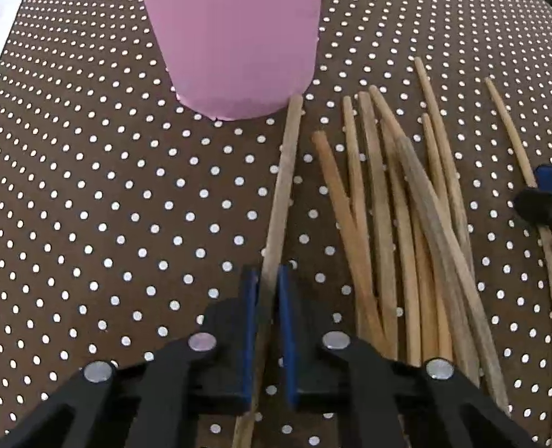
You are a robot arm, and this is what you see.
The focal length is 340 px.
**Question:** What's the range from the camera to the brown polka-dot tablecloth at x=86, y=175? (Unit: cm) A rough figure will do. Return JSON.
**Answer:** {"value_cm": 15}

